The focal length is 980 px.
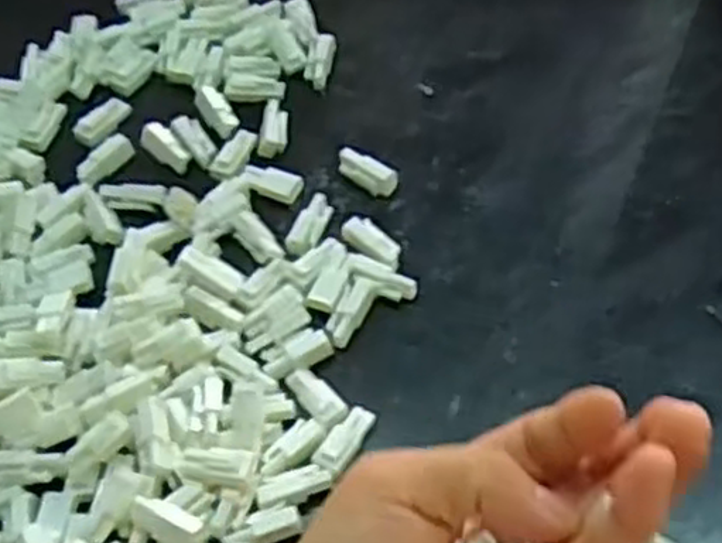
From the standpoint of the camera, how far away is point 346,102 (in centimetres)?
42.7

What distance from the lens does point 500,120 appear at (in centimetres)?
41.3

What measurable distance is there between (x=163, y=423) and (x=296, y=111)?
156 mm

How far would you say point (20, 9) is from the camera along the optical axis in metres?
0.71

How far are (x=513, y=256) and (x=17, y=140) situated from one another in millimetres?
217

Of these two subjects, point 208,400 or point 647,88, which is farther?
point 647,88

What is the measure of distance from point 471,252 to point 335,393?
7.9 cm

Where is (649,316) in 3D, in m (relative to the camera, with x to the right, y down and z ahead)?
(0.105, 0.016, 0.352)

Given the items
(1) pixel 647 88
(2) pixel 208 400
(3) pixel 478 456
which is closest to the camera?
(3) pixel 478 456

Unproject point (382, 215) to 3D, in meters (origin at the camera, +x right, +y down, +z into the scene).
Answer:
(0.008, -0.022, 0.388)

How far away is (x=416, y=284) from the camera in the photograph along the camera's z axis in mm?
367

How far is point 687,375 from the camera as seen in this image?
0.34 m

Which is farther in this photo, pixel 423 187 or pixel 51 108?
pixel 51 108

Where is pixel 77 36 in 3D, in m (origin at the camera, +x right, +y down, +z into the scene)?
(-0.132, -0.109, 0.459)

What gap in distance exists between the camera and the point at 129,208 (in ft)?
1.32

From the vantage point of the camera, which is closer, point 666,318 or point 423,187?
point 666,318

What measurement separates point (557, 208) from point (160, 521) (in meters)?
0.19

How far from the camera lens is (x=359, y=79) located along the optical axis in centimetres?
43.5

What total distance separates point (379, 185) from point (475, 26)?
108mm

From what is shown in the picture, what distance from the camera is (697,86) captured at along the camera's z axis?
409 millimetres

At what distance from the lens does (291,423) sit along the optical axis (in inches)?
13.36

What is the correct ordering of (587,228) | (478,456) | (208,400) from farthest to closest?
1. (587,228)
2. (208,400)
3. (478,456)

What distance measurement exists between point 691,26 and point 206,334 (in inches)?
10.00
